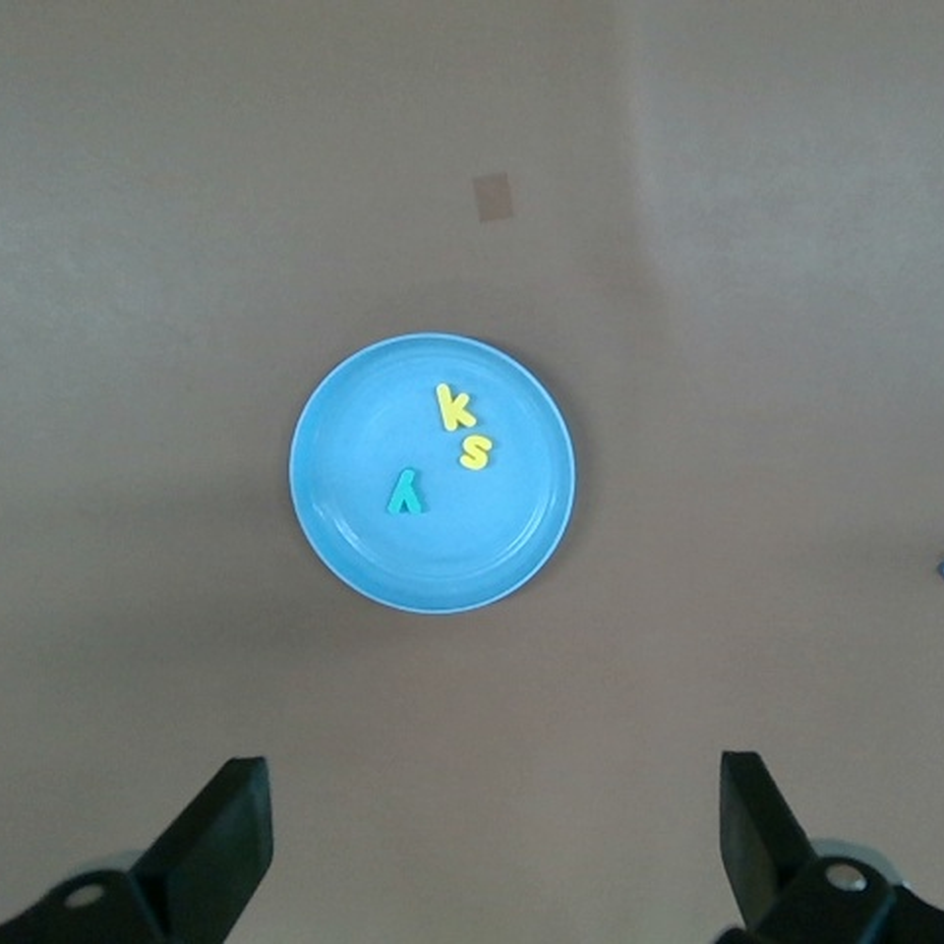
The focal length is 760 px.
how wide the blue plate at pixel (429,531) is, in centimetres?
19.7 cm.

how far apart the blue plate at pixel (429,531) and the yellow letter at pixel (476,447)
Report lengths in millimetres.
72 mm.

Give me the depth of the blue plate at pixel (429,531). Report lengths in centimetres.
55.5 cm.

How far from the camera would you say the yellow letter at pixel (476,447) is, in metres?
0.542 m.

